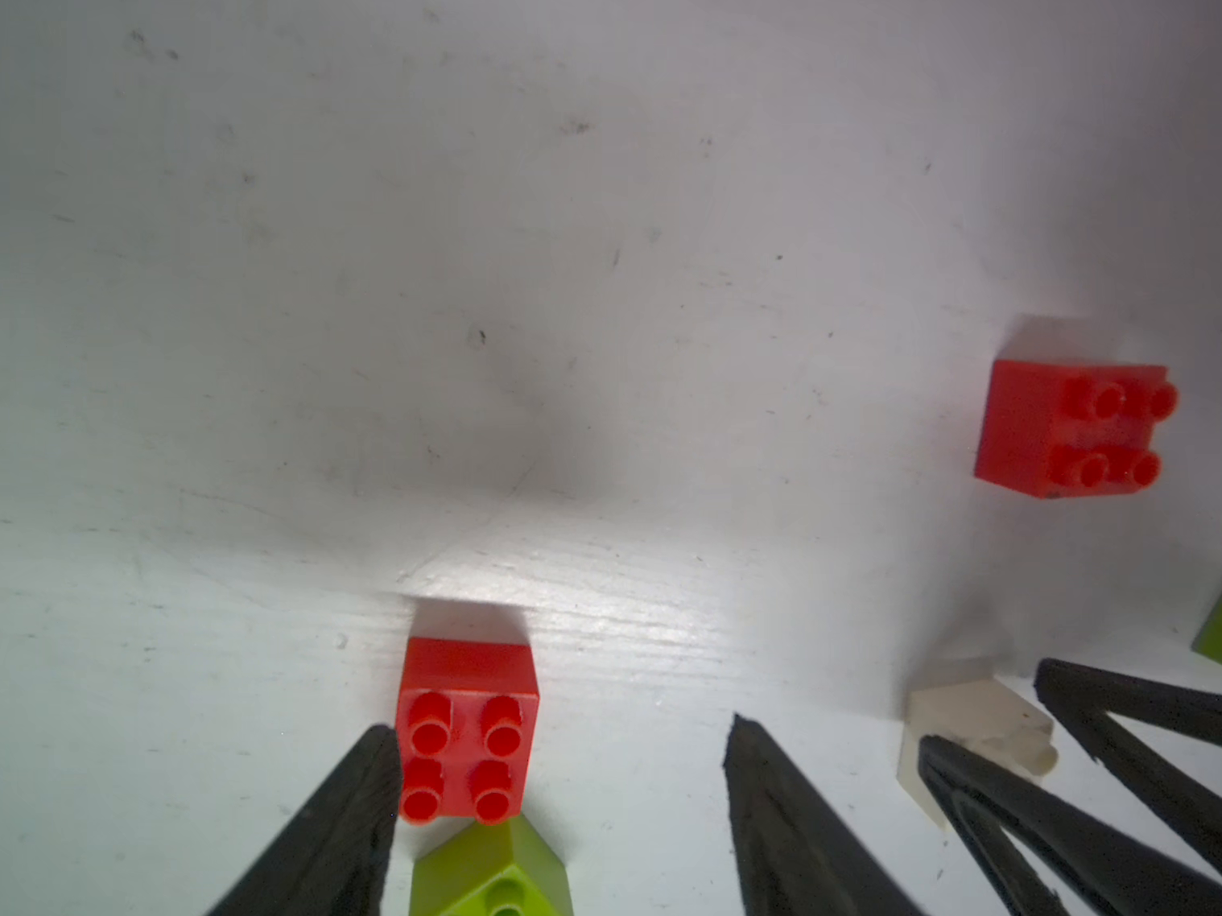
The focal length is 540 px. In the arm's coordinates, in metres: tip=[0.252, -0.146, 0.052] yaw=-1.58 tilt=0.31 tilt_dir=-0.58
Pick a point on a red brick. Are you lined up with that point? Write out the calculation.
Red brick: at (469, 728)
Where the gripper would land: (537, 613)
Gap right in the image ≈ -0.018 m
Gap up in the image ≈ -0.016 m
Image right, in the arm's axes = (cos(yaw), sin(yaw)) = (cos(-1.58), sin(-1.58)) = (-0.009, -1.000)
Image up, in the arm's axes = (-sin(yaw), cos(yaw)) = (1.000, -0.009)
Move = gap right × image right + gap up × image up = -0.018 × (-0.009, -1.000) + (-0.016) × (1.000, -0.009) = (-0.016, 0.018) m
New position = tip + move = (0.252, -0.146) + (-0.016, 0.018) = (0.236, -0.128) m
Length of the move = √((-0.016)² + 0.018²) = 0.024 m
Lined up (within 0.02 m)? 0.024 ≥ 0.02, so no
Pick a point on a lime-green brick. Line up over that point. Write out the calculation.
Lime-green brick: at (493, 885)
Where the gripper would land: (537, 613)
Gap right in the image ≈ -0.014 m
Gap up in the image ≈ -0.061 m
Image right, in the arm's axes = (cos(yaw), sin(yaw)) = (cos(-1.58), sin(-1.58)) = (-0.009, -1.000)
Image up, in the arm's axes = (-sin(yaw), cos(yaw)) = (1.000, -0.009)
Move = gap right × image right + gap up × image up = -0.014 × (-0.009, -1.000) + (-0.061) × (1.000, -0.009) = (-0.061, 0.015) m
New position = tip + move = (0.252, -0.146) + (-0.061, 0.015) = (0.191, -0.131) m
Length of the move = √((-0.061)² + 0.015²) = 0.063 m
Already lined up (within 0.02 m)? 0.063 ≥ 0.02, so no
